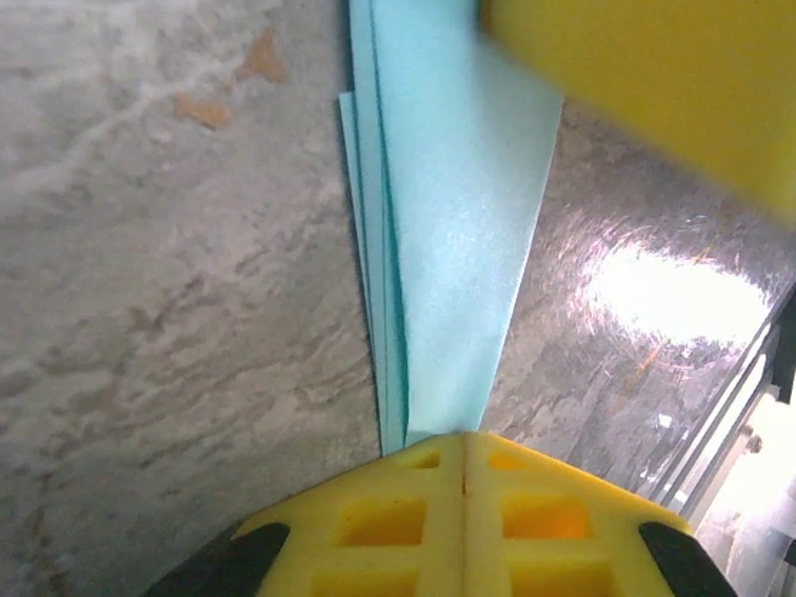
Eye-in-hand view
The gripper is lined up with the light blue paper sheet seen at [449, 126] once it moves 2 millimeters to the left and 56 millimeters up.
